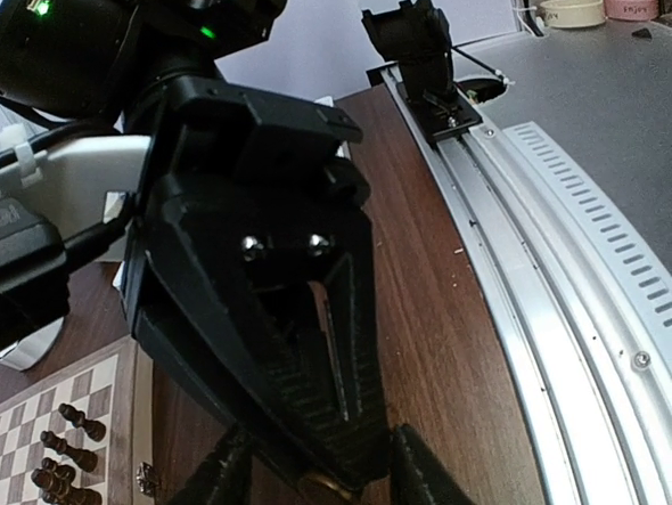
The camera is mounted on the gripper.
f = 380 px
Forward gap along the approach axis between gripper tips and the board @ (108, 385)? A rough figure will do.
0.14m
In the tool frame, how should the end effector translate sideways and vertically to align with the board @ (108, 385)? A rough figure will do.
0.18m to the left, then 0.14m down
